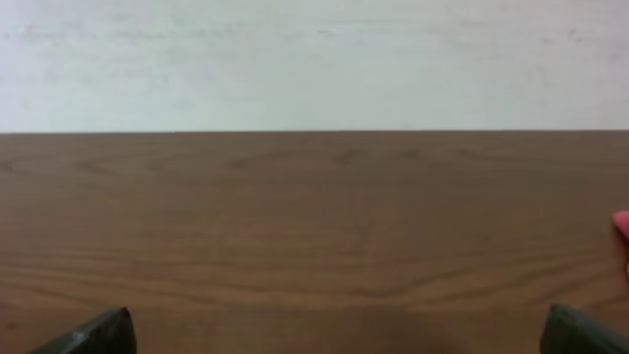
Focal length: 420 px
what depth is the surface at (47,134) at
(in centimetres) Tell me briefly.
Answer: The distance from the camera to the surface at (47,134) is 63.0 centimetres.
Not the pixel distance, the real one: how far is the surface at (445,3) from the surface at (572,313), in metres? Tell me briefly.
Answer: The distance of the surface at (445,3) from the surface at (572,313) is about 0.511 metres.
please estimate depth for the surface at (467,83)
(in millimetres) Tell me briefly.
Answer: In camera coordinates, the surface at (467,83) has a depth of 564 millimetres.
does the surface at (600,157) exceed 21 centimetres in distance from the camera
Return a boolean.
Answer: true
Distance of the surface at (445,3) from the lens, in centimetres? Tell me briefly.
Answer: The distance from the camera to the surface at (445,3) is 51.6 centimetres.
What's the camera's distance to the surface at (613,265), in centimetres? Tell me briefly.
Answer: From where the picture was taken, the surface at (613,265) is about 34.2 centimetres away.
